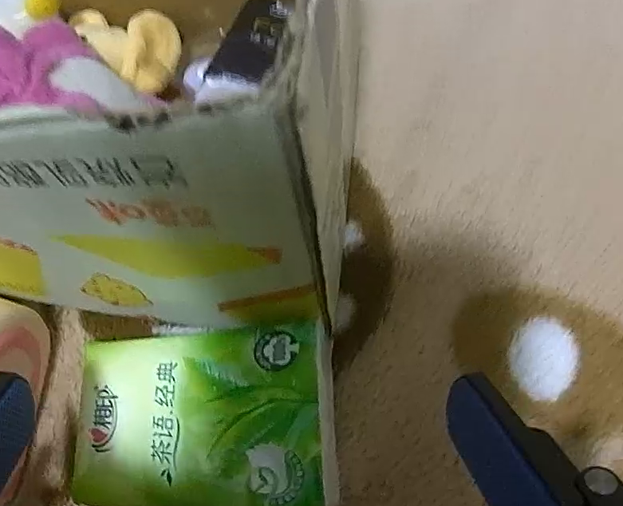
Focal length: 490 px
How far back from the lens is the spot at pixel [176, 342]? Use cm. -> Depth: 13.5 cm.
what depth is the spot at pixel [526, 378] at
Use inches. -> Estimated at 5.7 in.
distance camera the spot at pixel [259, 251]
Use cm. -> Around 10.0 cm.
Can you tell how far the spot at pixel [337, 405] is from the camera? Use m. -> Maybe 0.149 m.
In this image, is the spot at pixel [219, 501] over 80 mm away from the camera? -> Yes
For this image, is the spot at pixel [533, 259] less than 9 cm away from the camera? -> No
